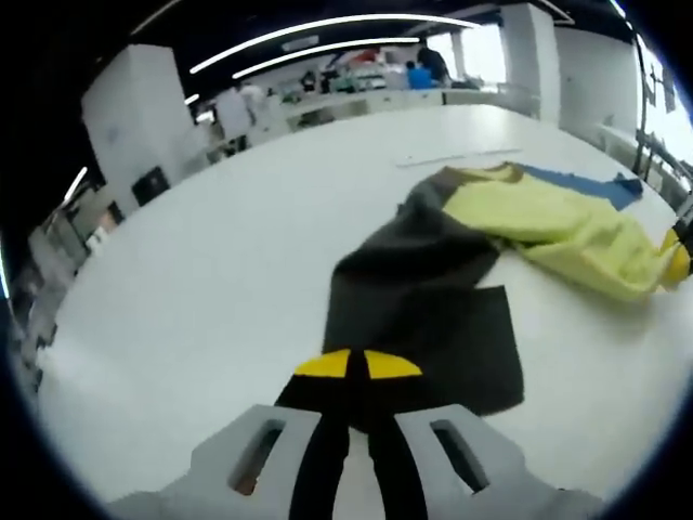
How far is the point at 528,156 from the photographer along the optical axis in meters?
0.319

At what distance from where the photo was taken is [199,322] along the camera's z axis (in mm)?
184

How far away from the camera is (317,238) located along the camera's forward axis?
24.0 cm

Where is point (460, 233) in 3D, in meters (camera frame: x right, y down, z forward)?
(0.083, -0.018, 0.168)

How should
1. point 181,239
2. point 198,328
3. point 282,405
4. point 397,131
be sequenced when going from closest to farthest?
point 282,405 < point 198,328 < point 181,239 < point 397,131

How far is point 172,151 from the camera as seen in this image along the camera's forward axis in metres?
1.556

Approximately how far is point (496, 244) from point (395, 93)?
2171mm

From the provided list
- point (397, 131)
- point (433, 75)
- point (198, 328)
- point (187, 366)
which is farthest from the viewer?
point (433, 75)

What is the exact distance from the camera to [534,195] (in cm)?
19.7

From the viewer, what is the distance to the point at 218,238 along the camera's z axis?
0.289 m

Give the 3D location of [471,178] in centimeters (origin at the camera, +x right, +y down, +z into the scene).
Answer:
(15.2, -10.3, 26.2)

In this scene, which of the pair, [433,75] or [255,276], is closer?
[255,276]

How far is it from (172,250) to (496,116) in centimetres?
99.5

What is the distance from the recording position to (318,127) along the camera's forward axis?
29.15 inches

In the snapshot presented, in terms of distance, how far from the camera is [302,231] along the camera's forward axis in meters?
0.256

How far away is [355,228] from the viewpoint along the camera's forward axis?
0.792 ft

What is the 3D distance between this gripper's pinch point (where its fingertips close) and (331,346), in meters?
0.022

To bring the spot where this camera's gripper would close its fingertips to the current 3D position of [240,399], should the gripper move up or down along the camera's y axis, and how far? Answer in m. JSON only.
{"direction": "down", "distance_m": 0.050}

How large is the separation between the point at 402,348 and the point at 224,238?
27.3cm

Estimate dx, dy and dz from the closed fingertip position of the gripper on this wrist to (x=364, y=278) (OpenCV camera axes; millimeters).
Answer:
(9, -34, 46)

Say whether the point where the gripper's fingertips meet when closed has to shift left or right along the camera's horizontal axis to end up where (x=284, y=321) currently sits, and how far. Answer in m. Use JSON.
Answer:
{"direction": "left", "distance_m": 0.053}

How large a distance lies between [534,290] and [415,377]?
0.134m

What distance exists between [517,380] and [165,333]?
0.316 meters

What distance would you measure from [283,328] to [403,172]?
0.267 meters

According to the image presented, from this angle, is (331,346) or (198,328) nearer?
(331,346)

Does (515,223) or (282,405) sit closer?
(282,405)

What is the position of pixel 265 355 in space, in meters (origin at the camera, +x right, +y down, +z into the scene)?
(-0.066, 0.073, 0.151)
